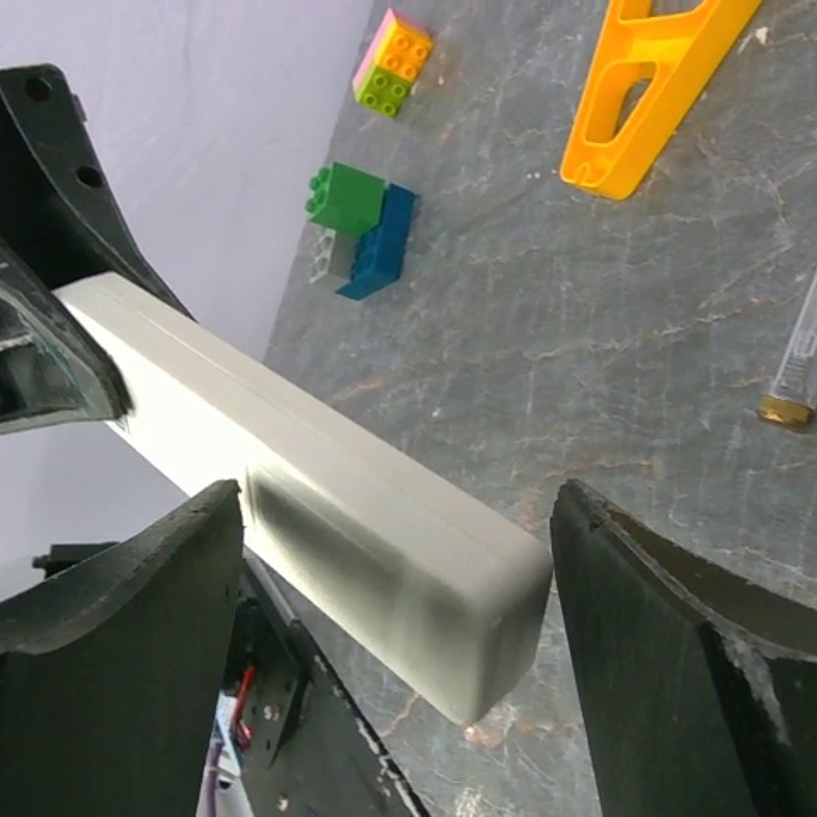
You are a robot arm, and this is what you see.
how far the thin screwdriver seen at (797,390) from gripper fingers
12.6 centimetres
